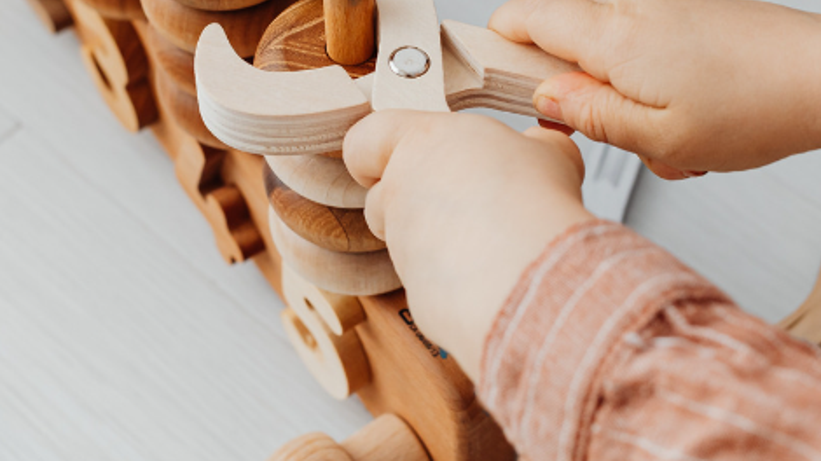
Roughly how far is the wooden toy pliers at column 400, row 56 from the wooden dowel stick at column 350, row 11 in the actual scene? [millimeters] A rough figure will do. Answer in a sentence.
I'd say 21 mm.
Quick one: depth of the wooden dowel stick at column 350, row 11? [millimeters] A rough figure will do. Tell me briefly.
419 mm from the camera.
